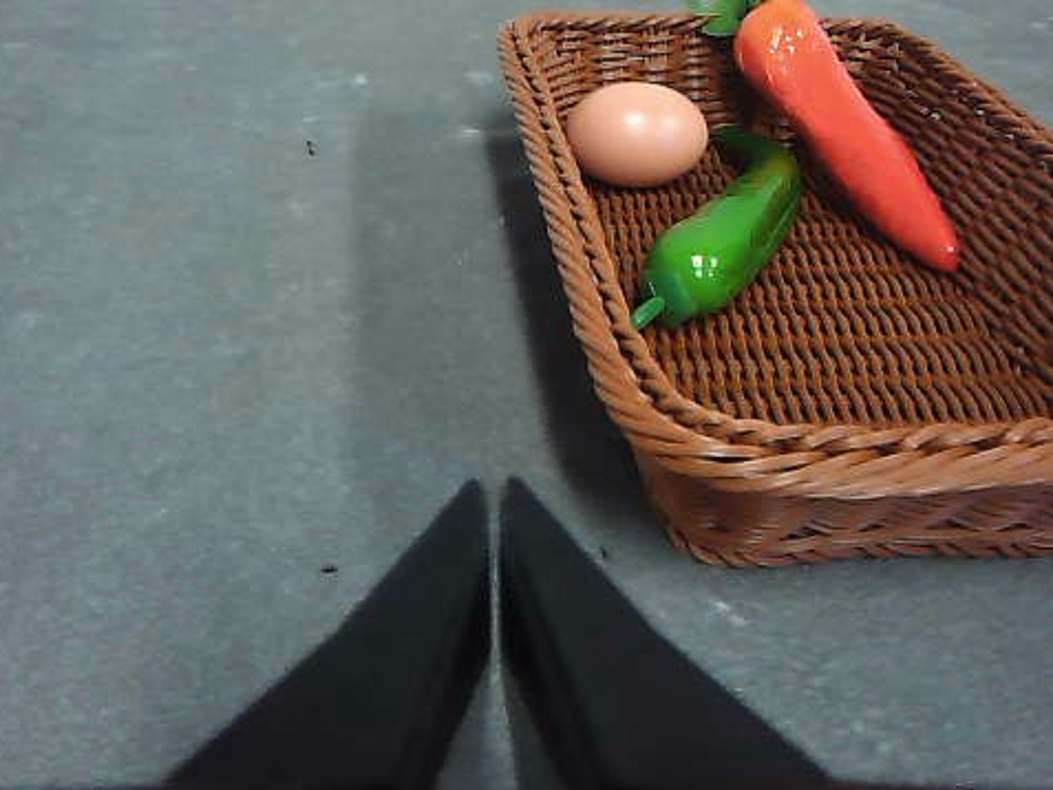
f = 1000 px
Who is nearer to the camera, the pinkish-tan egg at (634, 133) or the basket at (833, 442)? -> basket
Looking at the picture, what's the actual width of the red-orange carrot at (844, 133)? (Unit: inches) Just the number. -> 1.2
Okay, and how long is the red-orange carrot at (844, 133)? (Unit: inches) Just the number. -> 5.2
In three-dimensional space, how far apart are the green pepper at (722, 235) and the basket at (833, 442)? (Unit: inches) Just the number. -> 5.1
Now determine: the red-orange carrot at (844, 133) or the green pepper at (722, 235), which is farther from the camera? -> red-orange carrot
